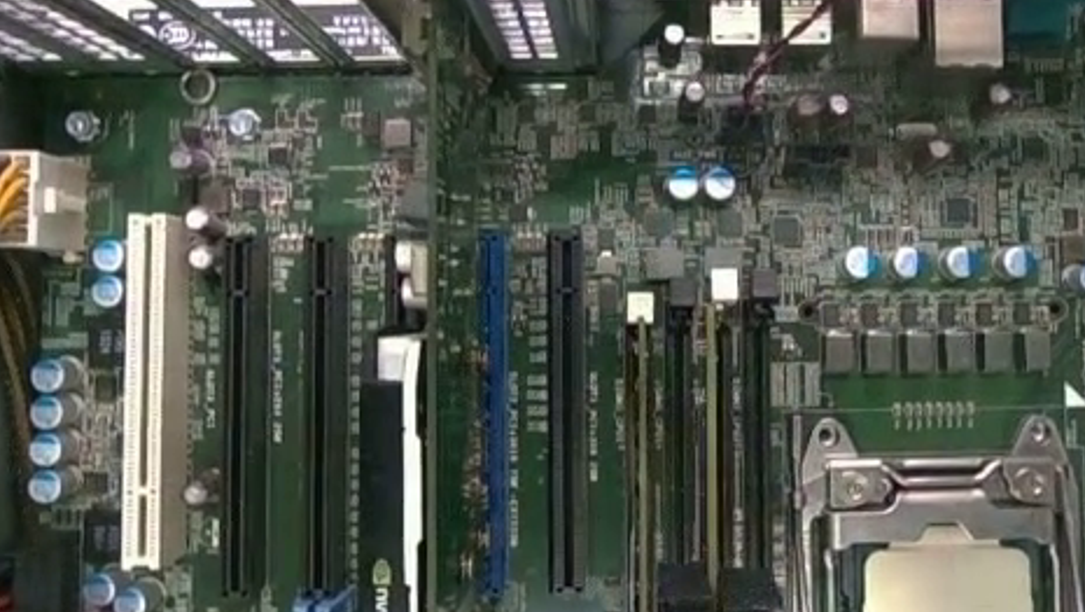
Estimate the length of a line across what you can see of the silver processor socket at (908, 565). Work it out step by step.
True size ≈ 7.4 cm
Endpoints: (796, 567), (1083, 563)
Size in pixels = sqrt((1083 - 796)^2 + (567 - 563)^2) = 287 px
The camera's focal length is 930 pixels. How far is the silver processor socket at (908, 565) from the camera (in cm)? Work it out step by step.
Depth = focal length * true size / size in pixels = 930 * 7.4 / 287 = 24.0 cm
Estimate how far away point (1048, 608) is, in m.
0.24
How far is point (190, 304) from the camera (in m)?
0.23
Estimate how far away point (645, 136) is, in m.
0.24
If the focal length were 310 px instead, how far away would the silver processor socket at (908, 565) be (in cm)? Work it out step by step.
Depth = focal length * true size / size in pixels = 310 * 7.4 / 287 = 8.0 cm
